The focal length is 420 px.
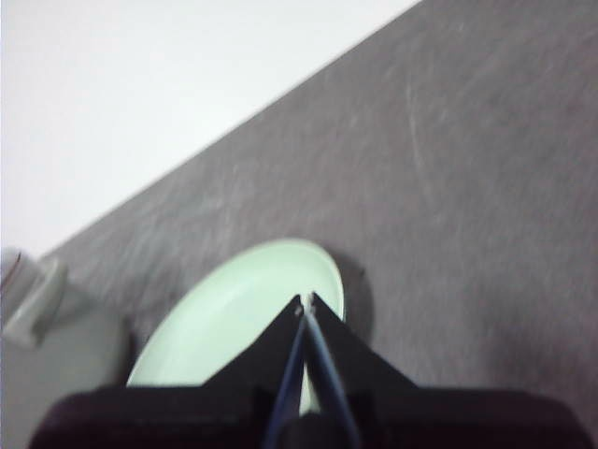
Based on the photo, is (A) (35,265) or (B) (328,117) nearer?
(A) (35,265)

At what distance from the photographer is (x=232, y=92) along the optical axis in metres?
0.76

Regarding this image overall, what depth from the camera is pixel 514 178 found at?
0.29 m

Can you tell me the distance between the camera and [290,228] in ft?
1.37

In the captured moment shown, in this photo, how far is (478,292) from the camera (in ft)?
0.80

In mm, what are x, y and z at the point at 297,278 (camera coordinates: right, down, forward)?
(-7, 44, 336)

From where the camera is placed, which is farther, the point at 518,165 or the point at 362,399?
the point at 518,165

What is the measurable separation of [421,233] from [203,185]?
1.451 feet

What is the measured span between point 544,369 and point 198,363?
0.25 m

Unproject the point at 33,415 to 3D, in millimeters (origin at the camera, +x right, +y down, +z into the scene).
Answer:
(-194, 137, 298)

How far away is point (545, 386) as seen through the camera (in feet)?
0.63

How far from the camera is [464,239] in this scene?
27.7 cm

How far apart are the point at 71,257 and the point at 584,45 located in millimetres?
859

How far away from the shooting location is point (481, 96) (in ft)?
1.26

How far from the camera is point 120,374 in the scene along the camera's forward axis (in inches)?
14.51

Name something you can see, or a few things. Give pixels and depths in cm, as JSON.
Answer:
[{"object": "plate", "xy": [234, 319], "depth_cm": 35.5}]

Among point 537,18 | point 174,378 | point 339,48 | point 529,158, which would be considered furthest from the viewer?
point 339,48

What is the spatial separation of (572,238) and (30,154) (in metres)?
0.91
